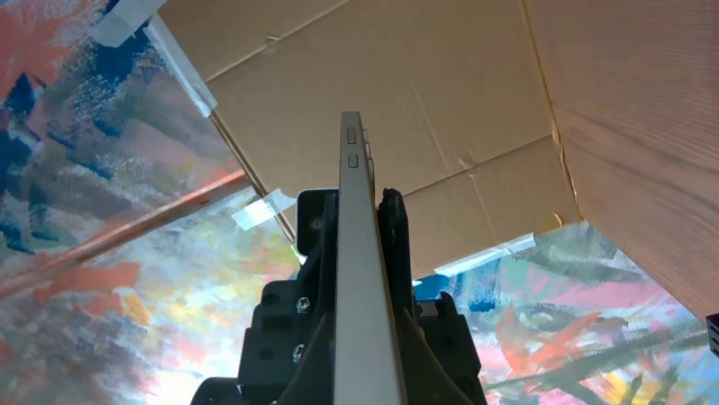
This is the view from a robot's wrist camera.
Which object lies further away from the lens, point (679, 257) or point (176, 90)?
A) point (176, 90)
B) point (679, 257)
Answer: A
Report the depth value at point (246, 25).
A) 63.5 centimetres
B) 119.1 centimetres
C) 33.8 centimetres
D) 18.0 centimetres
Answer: A
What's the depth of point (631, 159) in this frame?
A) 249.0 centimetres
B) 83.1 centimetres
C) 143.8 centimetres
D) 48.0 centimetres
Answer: D
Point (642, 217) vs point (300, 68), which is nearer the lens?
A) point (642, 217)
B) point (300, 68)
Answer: A
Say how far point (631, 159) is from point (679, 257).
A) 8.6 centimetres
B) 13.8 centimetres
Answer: B
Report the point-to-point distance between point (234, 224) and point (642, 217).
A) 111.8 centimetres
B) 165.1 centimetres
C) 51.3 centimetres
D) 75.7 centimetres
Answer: D
